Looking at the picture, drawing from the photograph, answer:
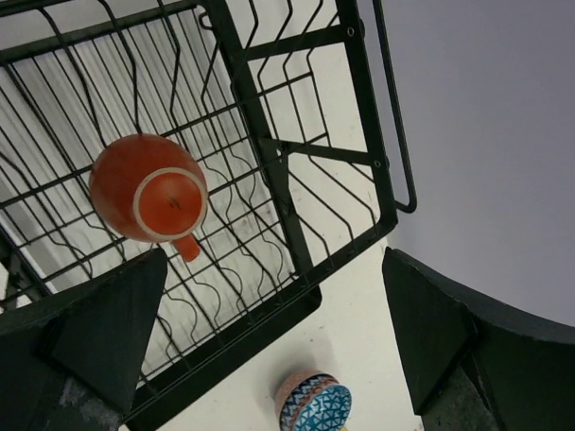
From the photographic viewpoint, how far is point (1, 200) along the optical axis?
33.6 centimetres

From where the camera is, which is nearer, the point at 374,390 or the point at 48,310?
the point at 48,310

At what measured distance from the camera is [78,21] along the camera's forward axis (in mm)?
343

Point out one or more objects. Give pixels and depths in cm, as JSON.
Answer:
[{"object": "orange mug", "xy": [150, 189], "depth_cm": 18.4}]

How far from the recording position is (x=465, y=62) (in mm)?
432

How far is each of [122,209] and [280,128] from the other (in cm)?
33.6

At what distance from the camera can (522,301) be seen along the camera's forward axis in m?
0.524

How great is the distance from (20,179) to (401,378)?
79.5 centimetres

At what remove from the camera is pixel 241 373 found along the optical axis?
56.4 centimetres

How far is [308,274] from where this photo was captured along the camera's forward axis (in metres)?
0.269

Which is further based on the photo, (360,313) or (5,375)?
(360,313)

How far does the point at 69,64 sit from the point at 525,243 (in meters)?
0.562

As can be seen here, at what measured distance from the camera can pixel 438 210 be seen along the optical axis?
1.900 ft

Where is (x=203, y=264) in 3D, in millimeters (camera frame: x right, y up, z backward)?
(-104, -61, -460)

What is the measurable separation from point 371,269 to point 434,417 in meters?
0.579

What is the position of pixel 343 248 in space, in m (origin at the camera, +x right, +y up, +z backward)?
(0.043, -0.025, -0.282)

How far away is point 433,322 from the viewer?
10.0 centimetres

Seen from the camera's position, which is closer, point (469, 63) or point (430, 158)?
point (469, 63)
